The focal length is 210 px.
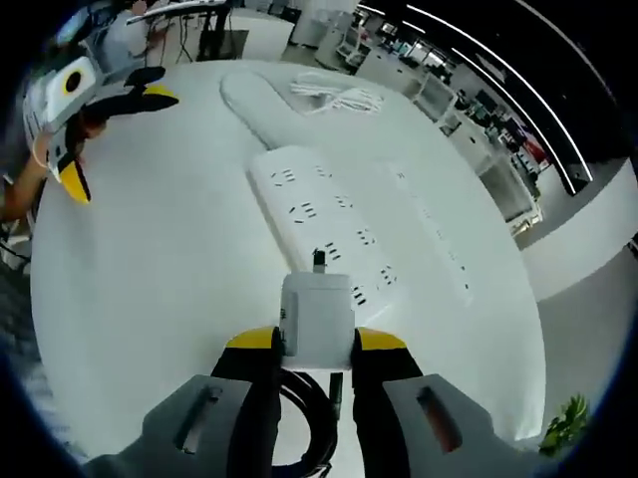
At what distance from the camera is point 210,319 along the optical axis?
0.154 meters

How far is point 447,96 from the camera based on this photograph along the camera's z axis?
1.394 meters

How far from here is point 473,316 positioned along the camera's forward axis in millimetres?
273

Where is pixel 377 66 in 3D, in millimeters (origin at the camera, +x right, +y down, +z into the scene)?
(759, -2198, 1931)

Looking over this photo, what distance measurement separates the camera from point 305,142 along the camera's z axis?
29.6 centimetres

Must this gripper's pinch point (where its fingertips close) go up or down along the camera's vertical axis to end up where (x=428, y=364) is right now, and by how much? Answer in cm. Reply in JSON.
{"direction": "down", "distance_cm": 10.5}

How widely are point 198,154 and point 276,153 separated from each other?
103mm

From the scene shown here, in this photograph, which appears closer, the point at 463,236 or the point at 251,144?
the point at 251,144

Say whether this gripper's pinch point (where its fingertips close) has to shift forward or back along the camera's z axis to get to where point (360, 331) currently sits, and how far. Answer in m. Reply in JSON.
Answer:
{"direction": "back", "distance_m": 0.024}

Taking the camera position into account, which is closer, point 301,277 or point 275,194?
point 301,277

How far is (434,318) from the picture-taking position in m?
0.238

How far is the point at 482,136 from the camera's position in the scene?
1588mm

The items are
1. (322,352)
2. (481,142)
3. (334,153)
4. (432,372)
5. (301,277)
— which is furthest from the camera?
(481,142)

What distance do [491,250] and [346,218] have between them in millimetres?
469

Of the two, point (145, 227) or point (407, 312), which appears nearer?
point (145, 227)

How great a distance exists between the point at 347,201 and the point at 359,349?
168 millimetres

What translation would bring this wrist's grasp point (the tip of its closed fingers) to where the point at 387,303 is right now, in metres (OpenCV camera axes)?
(0.053, 0.005, 0.054)

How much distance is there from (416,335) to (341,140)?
0.315m

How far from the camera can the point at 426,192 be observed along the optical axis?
364 millimetres

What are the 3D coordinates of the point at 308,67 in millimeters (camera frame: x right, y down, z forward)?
(-28, -535, 496)

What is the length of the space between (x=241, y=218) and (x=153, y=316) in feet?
0.437

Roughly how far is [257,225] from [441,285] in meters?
0.265

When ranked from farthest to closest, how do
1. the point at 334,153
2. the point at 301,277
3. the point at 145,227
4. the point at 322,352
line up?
the point at 334,153
the point at 145,227
the point at 301,277
the point at 322,352

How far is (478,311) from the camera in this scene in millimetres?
285

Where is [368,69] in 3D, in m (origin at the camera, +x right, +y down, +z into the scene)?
(0.664, -2.224, 2.039)

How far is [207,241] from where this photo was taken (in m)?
0.183

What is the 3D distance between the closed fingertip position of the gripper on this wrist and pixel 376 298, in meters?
0.067
